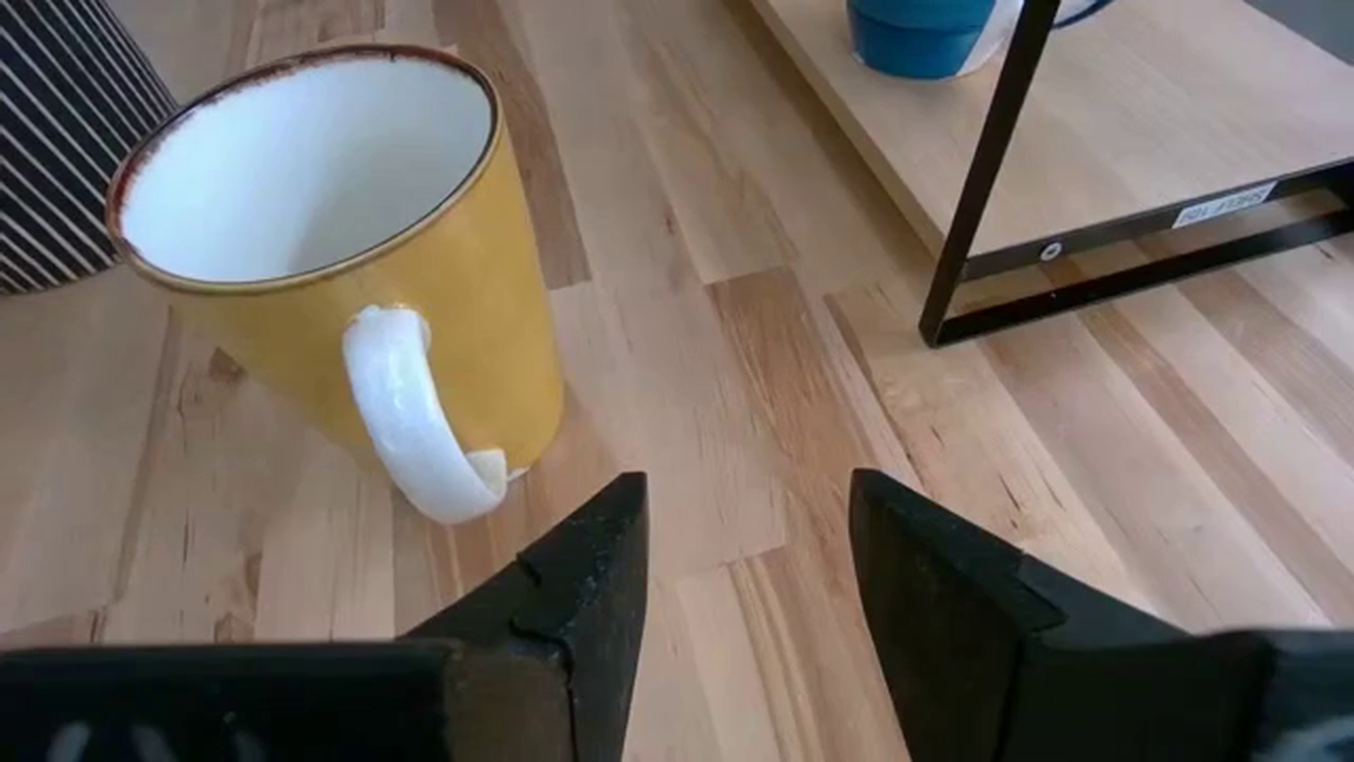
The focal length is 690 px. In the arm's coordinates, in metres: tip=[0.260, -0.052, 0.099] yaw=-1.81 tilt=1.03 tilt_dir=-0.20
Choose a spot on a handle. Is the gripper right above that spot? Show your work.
Handle: at (453, 479)
Going straight down, the gripper lands at: (757, 687)
Gap right in the picture ≈ -0.064 m
Gap up in the picture ≈ 0.021 m
Picture right, in the arm's axes = (cos(yaw), sin(yaw)) = (cos(-1.81), sin(-1.81)) = (-0.237, -0.972)
Picture up, in the arm's axes = (-sin(yaw), cos(yaw)) = (0.972, -0.237)
Move = gap right × picture right + gap up × picture up = -0.064 × (-0.237, -0.972) + 0.021 × (0.972, -0.237) = (0.036, 0.057) m
Target = tip + move = (0.260, -0.052) + (0.036, 0.057) = (0.296, 0.005) m
Length of the move = √(0.036² + 0.057²) = 0.067 m
Lined up (within 0.02 m)? 0.067 ≥ 0.02, so no
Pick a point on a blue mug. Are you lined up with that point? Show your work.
Blue mug: at (923, 39)
Going straight down, the gripper lands at: (757, 687)
Gap right in the picture ≈ 0.078 m
Gap up in the picture ≈ 0.221 m
Picture right, in the arm's axes = (cos(yaw), sin(yaw)) = (cos(-1.81), sin(-1.81)) = (-0.237, -0.972)
Picture up, in the arm's axes = (-sin(yaw), cos(yaw)) = (0.972, -0.237)
Move = gap right × picture right + gap up × picture up = 0.078 × (-0.237, -0.972) + 0.221 × (0.972, -0.237) = (0.196, -0.128) m
Target = tip + move = (0.260, -0.052) + (0.196, -0.128) = (0.456, -0.180) m
Length of the move = √(0.196² + (-0.128)²) = 0.234 m
Lined up (within 0.02 m)? 0.234 ≥ 0.02, so no
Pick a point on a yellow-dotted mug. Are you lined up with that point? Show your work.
Yellow-dotted mug: at (318, 202)
Going straight down, the gripper lands at: (757, 687)
Gap right in the picture ≈ -0.126 m
Gap up in the picture ≈ 0.117 m
Picture right, in the arm's axes = (cos(yaw), sin(yaw)) = (cos(-1.81), sin(-1.81)) = (-0.237, -0.972)
Picture up, in the arm's axes = (-sin(yaw), cos(yaw)) = (0.972, -0.237)
Move = gap right × picture right + gap up × picture up = -0.126 × (-0.237, -0.972) + 0.117 × (0.972, -0.237) = (0.144, 0.095) m
Target = tip + move = (0.260, -0.052) + (0.144, 0.095) = (0.404, 0.043) m
Length of the move = √(0.144² + 0.095²) = 0.173 m
Lined up (within 0.02 m)? 0.173 ≥ 0.02, so no
